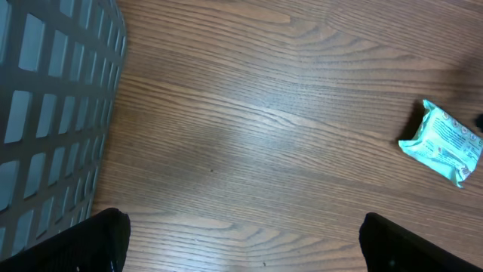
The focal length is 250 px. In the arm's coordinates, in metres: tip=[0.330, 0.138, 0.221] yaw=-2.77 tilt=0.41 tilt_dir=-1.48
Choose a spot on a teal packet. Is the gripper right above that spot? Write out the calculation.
Teal packet: pixel (445, 146)
Where the gripper would land: (221, 150)
Error right in the picture ~ 0.305 m
Error up in the picture ~ 0.009 m
Picture right, in the arm's axes = (cos(yaw), sin(yaw)) = (cos(-2.77), sin(-2.77)) = (-0.932, -0.363)
Picture up, in the arm's axes = (-sin(yaw), cos(yaw)) = (0.363, -0.932)
Move = error right * picture right + error up * picture up = 0.305 * (-0.932, -0.363) + 0.009 * (0.363, -0.932) = (-0.281, -0.119) m
Target = tip + move = (0.330, 0.138) + (-0.281, -0.119) = (0.049, 0.019) m
Length of the move = sqrt((-0.281)**2 + (-0.119)**2) = 0.305 m
Lined up (within 0.02 m)? 0.305 >= 0.02, so no
